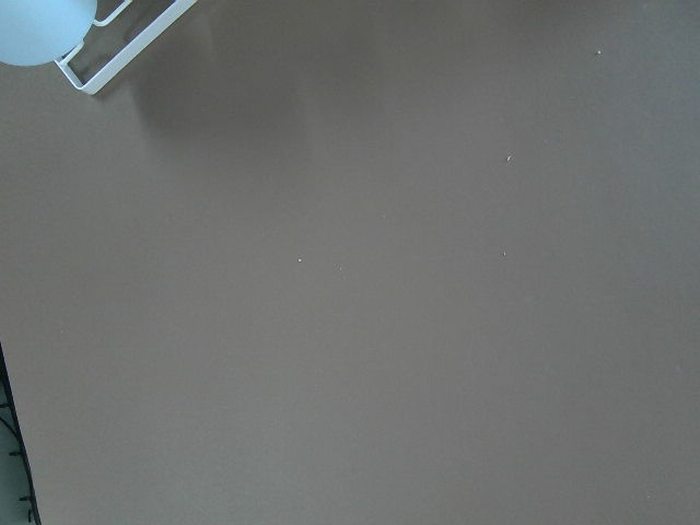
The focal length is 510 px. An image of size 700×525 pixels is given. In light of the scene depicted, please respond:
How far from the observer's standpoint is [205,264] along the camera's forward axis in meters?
0.374

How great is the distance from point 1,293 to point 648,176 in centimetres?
47.9

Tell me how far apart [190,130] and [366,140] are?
129 millimetres

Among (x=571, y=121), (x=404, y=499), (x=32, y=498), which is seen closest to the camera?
(x=571, y=121)

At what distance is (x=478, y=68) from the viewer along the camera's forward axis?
0.347 metres

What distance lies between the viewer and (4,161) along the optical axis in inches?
15.24

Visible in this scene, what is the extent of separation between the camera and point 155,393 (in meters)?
0.383

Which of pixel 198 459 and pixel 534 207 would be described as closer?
pixel 534 207

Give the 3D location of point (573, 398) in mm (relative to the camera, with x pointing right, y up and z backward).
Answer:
(154, -92, -351)

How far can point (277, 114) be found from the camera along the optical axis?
363mm

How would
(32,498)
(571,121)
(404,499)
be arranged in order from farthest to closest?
(32,498) → (404,499) → (571,121)

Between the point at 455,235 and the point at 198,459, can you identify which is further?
the point at 198,459

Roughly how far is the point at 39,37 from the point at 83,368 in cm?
23.4

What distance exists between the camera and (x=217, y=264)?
373mm

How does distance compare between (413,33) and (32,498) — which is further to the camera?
(32,498)

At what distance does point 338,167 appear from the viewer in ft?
1.181

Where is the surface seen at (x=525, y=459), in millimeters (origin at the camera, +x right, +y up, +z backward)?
(123, -136, -356)

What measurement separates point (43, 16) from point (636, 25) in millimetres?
359

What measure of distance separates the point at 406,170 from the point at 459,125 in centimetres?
4.7

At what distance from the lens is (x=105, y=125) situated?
377 millimetres

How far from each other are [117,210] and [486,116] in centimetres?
27.5

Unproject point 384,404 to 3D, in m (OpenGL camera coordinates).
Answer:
(0.024, -0.099, -0.365)

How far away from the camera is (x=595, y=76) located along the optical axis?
13.34 inches
